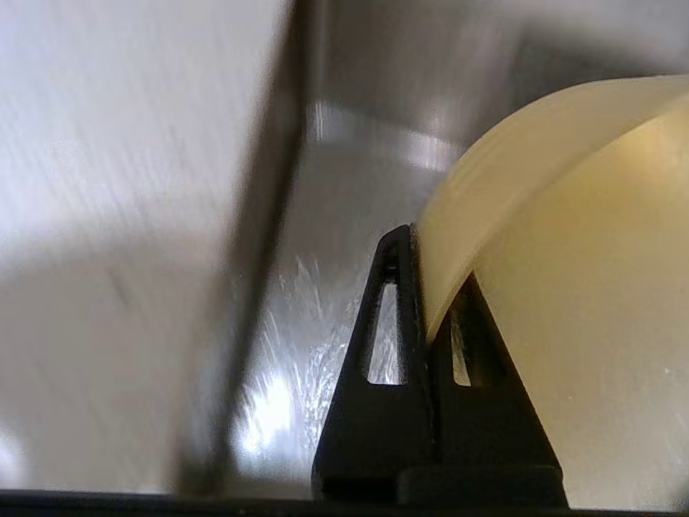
1. Of the two, pixel (91, 448) and pixel (618, 332), which is closest to the camera? Format: JSON
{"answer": "pixel (618, 332)"}
2. Let me know the depth of pixel (384, 47). (Unit: inches) Format: JSON
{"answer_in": 12.3}
3. Need the farther of pixel (630, 59) and pixel (10, 57) from the camera. Format: JSON
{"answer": "pixel (630, 59)"}
4. what is distance of pixel (199, 378) to the camera
(Unit: inches) Format: JSON
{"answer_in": 8.6}
5. the depth at pixel (505, 24)? (Unit: inches) Format: JSON
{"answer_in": 10.6}
6. Tell me the distance between pixel (199, 378) and pixel (630, 59). (Unit: inches) Format: JSON
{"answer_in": 12.0}
7. what is distance between pixel (618, 332) and pixel (384, 47)
(Unit: inches) Format: JSON
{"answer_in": 9.5}
